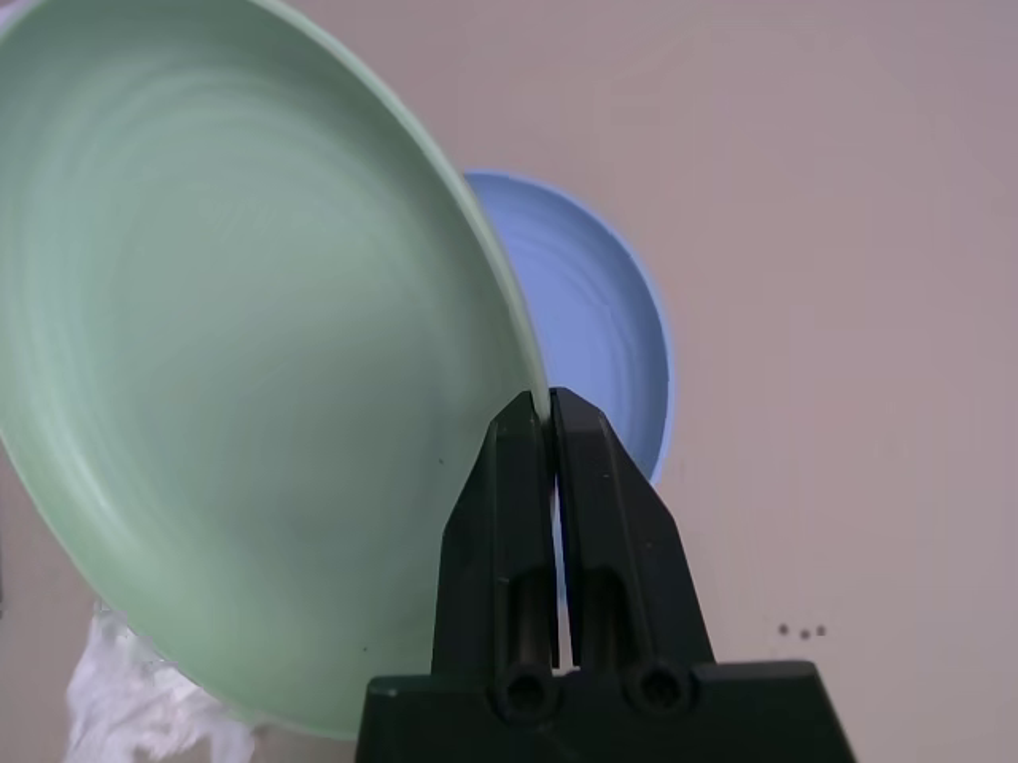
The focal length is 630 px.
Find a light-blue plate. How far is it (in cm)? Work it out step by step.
Pixel: (592, 301)
Edge pixels: (541, 184), (659, 475)
Size in pixels = √((659 - 541)² + (475 - 184)²) = 314 px
Real size ≈ 12.4 cm
Depth = focal length × real size / size in pixels = 630 × 12.4 / 314 = 24.9 cm
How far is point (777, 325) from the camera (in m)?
0.23
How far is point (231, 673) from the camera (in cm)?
17.9
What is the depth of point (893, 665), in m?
0.19
